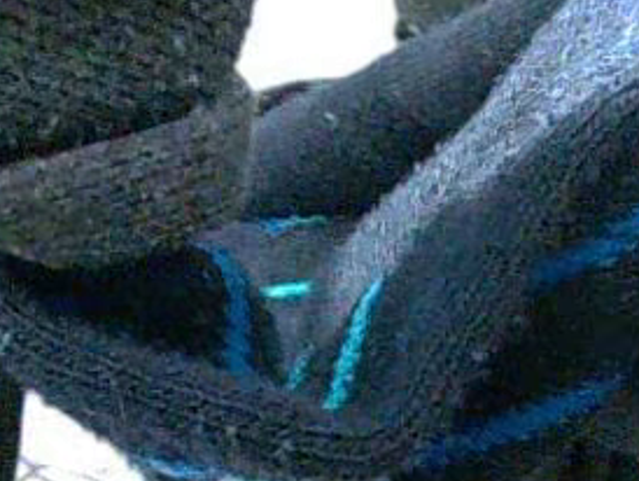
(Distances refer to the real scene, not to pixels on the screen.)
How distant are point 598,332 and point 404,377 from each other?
0.018 meters

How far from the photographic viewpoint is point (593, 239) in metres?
0.067

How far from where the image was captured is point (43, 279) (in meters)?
0.064

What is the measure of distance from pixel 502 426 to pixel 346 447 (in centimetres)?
1.5

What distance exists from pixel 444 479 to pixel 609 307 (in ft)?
0.059

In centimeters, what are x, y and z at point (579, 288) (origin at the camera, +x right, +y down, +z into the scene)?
(1.8, 0.3, 6.9)

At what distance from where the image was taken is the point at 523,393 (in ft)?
0.234

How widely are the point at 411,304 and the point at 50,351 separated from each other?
24mm

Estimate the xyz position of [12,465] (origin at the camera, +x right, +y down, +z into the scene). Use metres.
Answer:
(-0.024, 0.018, 0.073)

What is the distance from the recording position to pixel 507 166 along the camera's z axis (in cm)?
6.5

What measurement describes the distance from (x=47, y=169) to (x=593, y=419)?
0.163 feet

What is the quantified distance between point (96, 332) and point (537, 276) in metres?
0.030

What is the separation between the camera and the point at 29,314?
6.1 cm

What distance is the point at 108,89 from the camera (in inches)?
2.35

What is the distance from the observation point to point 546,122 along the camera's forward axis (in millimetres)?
65

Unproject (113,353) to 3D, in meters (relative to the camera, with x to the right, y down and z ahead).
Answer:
(-0.013, 0.007, 0.060)

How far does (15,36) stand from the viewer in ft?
0.186

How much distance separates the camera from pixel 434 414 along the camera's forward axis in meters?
0.064
